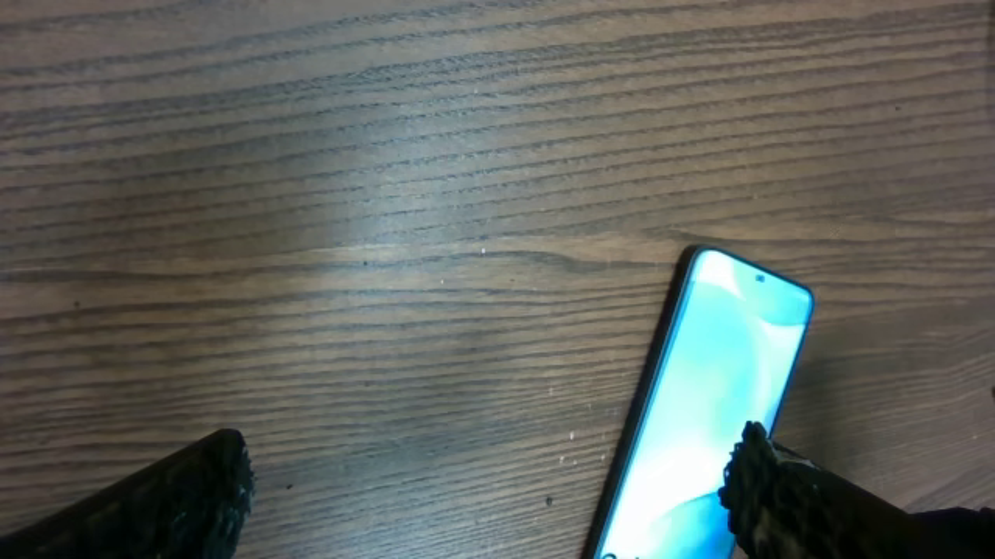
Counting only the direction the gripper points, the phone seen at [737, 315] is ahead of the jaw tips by 13 cm.
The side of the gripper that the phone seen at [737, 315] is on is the right.
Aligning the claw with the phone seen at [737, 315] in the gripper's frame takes 11 cm right and 4 cm down.
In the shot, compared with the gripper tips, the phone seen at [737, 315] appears higher.
